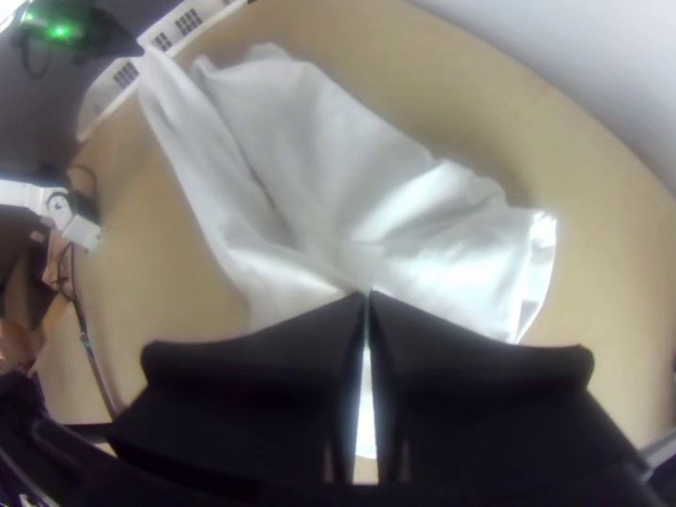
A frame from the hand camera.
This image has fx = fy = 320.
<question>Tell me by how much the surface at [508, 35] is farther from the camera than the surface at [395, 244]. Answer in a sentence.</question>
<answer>How much farther the surface at [508, 35] is than the surface at [395, 244] from the camera: 13 centimeters.</answer>
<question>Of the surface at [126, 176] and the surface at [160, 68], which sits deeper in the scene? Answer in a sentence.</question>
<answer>Given the surface at [126, 176] and the surface at [160, 68], the farther one from the lens is the surface at [126, 176].</answer>
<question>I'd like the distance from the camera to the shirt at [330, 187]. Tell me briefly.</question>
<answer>The shirt at [330, 187] is at a depth of 34 centimeters.</answer>
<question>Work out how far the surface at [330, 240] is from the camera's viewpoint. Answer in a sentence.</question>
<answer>The distance from the camera to the surface at [330, 240] is 29 centimeters.</answer>
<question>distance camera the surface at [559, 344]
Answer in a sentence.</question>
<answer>The picture puts the surface at [559, 344] at a depth of 24 centimeters.</answer>
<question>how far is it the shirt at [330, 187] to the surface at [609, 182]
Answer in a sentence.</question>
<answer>The distance from the shirt at [330, 187] to the surface at [609, 182] is 32 centimeters.</answer>
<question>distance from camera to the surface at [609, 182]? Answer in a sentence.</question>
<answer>Seen from the camera, the surface at [609, 182] lies at a depth of 26 centimeters.</answer>
